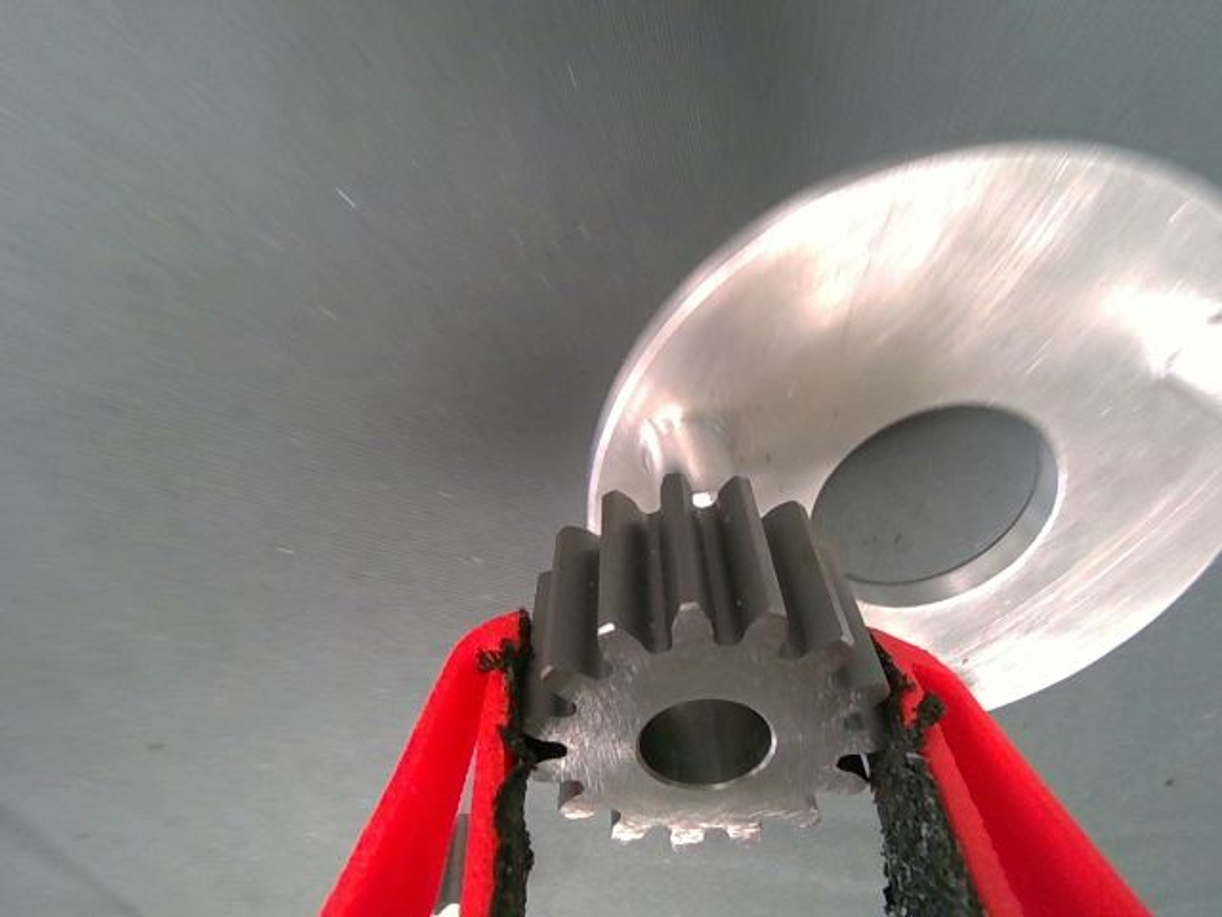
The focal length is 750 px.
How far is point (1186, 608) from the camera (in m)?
0.176
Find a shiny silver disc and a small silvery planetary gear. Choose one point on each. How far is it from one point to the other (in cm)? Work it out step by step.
Shiny silver disc: pixel (1037, 285), depth ≈ 12.3 cm
Small silvery planetary gear: pixel (707, 679), depth ≈ 7.6 cm
Gap in the image plane ≈ 8.0 cm
Depth gap = 12.3 - 7.6 = 4.7 cm
Straight-line distance = √(gap in the image plane² + depth gap²) = √(8.0² + 4.7²) = 9.3 cm
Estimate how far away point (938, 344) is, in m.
0.128
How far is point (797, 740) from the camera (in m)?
0.081
